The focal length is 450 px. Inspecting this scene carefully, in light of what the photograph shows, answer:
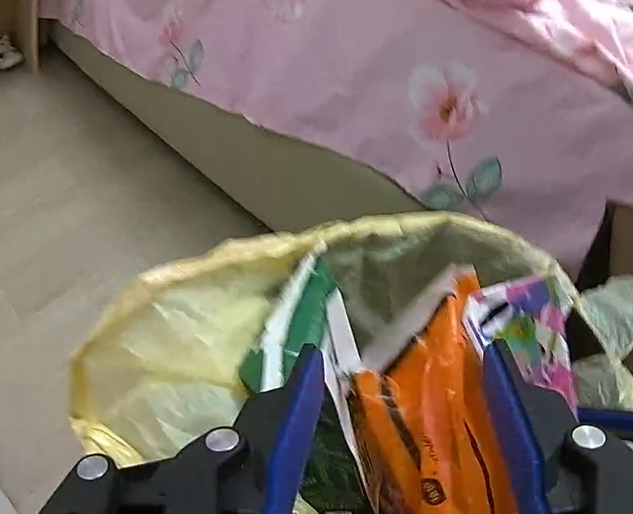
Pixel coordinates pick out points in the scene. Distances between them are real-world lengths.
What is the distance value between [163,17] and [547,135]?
75.9 cm

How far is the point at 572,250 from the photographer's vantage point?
0.493 m

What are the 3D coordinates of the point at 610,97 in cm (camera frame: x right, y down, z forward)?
(31.5, -17.8, 38.6)

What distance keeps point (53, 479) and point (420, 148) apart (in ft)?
2.392

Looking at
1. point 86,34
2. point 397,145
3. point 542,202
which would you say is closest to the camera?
point 542,202

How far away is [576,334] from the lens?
0.799 feet

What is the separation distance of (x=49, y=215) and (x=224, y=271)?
0.862m

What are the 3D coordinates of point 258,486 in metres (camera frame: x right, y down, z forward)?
(-0.012, 0.042, 0.073)

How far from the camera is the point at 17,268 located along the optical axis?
0.737 meters

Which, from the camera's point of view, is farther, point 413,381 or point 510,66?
point 510,66

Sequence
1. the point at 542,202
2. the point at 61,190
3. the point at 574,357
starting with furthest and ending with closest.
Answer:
the point at 61,190 > the point at 542,202 > the point at 574,357

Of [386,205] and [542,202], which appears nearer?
[542,202]

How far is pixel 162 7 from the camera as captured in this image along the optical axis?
769 millimetres

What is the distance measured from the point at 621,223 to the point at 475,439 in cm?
26.8

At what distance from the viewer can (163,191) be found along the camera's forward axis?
0.936 meters

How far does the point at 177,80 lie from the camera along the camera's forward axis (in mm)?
833

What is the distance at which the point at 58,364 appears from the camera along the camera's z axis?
646 millimetres

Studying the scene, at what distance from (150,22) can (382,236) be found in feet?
2.777

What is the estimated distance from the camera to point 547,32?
396 millimetres

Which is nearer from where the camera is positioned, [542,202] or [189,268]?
[189,268]

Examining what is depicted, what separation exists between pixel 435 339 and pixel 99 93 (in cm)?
126.6

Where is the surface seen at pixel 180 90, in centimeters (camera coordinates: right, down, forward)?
(-29.0, -33.5, 84.2)

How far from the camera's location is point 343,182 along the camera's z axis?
690 mm
